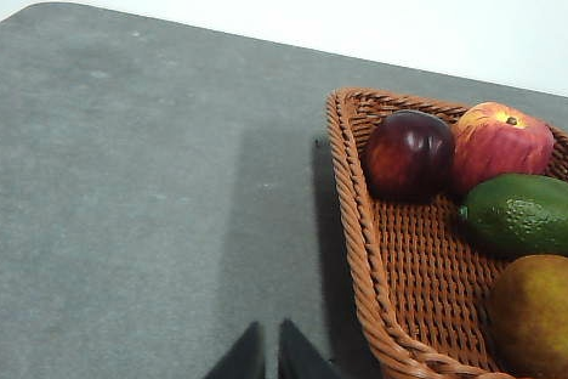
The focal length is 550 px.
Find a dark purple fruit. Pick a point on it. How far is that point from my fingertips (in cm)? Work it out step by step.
Where the fingertips would meet: at (277, 337), depth ≈ 12.3 cm
Dark purple fruit: at (407, 153), depth ≈ 36.7 cm
Ahead = object depth - fingertip depth = 36.7 - 12.3 = 24.4 cm
Right of the fingertips ≈ 8.9 cm
Down from the fingertips ≈ -6.4 cm
Total distance = √(ahead² + right² + down²) = √(24.4² + 8.9² + (-6.4)²) = 26.7 cm
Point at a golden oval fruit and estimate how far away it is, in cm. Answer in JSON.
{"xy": [558, 317], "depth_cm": 25.2}
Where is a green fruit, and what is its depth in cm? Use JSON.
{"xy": [524, 213], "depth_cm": 33.5}
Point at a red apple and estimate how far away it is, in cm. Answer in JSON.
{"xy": [499, 143], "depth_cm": 37.2}
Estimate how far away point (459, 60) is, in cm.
71.8
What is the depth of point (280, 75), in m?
0.61
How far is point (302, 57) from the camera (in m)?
0.68
